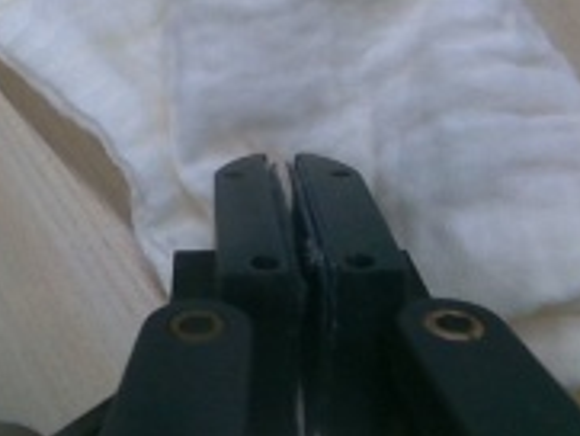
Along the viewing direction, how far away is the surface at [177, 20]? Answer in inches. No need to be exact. About 5 in.
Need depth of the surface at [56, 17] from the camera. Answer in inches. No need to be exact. Around 5 in.
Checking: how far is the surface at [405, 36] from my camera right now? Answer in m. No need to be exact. Approximately 0.11 m.
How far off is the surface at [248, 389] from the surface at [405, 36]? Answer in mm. Estimated: 69 mm.
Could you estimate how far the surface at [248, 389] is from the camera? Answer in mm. Maybe 62 mm.
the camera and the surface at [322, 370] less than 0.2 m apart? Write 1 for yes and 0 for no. 1
